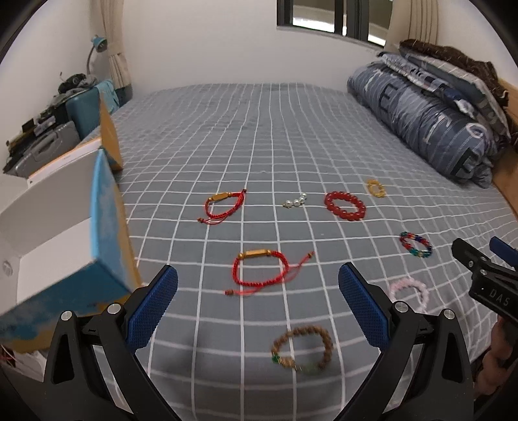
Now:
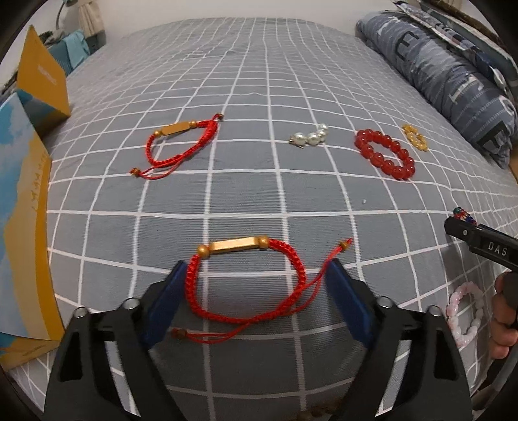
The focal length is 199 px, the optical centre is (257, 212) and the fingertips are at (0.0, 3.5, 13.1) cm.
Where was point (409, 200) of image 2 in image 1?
[356, 232]
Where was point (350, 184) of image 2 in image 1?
[315, 226]
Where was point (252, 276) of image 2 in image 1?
[263, 267]
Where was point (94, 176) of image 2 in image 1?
[170, 219]
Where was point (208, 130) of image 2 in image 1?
[239, 199]
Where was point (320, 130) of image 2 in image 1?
[301, 197]
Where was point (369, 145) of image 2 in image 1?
[332, 202]
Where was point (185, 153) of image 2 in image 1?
[228, 212]
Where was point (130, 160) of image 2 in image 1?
[194, 213]
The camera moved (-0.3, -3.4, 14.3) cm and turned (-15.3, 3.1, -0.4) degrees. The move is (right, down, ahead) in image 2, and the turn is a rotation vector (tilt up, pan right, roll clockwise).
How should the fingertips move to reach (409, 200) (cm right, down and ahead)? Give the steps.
Same point in image 1: (356, 232)
Lens distortion: too large to triangulate
Depth: about 14.8 cm
Right of the camera: about 14.4 cm
Down from the camera: about -1.2 cm
Offset = (right, down, depth) - fingertips = (14.4, -1.2, 14.8) - (0.0, 3.5, 13.1) = (14.4, -4.7, 1.7) cm
Between the fingers? no
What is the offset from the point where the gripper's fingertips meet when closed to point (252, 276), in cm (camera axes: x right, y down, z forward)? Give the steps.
Same point in image 1: (263, 267)
Lens distortion: small
With the camera's turn undone = (263, 267) rotated by (15.3, -3.1, 0.4) degrees = (252, 213)
Parallax in y = 213 - 276 = -63 px
Pixels from centre = 213 - 212 = 1 px
Depth = (focal length * move down - pixels from centre * move ahead) / parallax = (199 * (-3.4) - 1 * 14.3) / (-63) = (-676.6 - 14.3) / (-63) = -690.9 / (-63) = 11.0 cm
Right of the camera = (x - centre x) * depth / focal length = (252 - 257) * 11.0 / 199 = -0.3 cm
Down from the camera = (y - centre y) * depth / focal length = (276 - 212) * 11.0 / 199 = 3.5 cm
Offset = (right, down, depth) - fingertips = (-0.3, 3.5, 11.0) - (0.0, 3.5, 13.1) = (-0.3, 0.0, -2.1) cm
Between the fingers? yes
